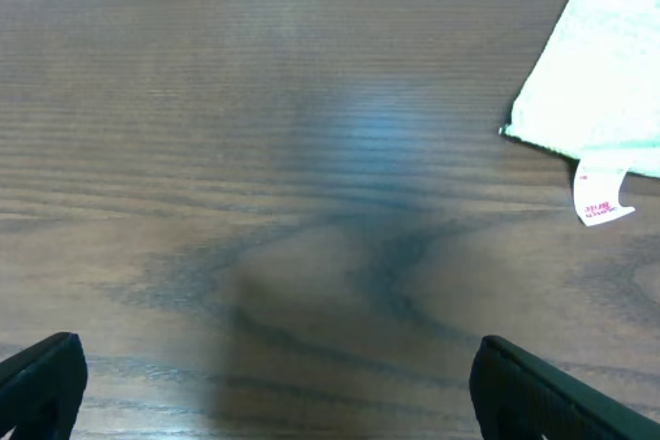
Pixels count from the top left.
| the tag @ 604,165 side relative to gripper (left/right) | Right. |
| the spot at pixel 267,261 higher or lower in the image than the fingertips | Higher. |
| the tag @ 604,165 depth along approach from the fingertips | 5.2 inches. |
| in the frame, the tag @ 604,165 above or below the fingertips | Above. |
